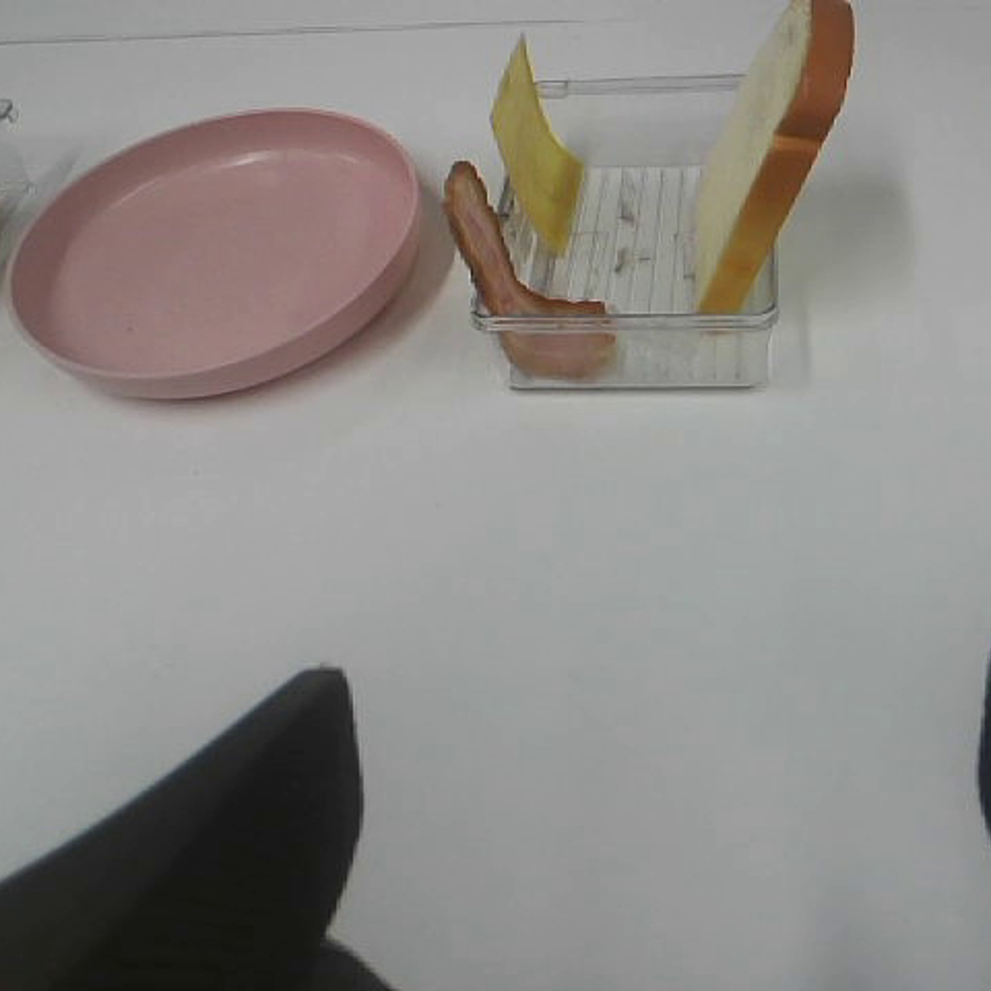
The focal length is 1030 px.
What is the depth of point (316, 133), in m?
0.588
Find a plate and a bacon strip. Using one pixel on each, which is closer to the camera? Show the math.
Plate: at (217, 257), depth ≈ 55.0 cm
Bacon strip: at (552, 356), depth ≈ 46.1 cm
Comparison: 46.1 < 55.0
Answer: bacon strip
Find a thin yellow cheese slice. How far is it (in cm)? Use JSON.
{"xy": [541, 166], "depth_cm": 53.8}
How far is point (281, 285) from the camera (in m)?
0.532
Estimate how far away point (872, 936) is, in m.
0.321
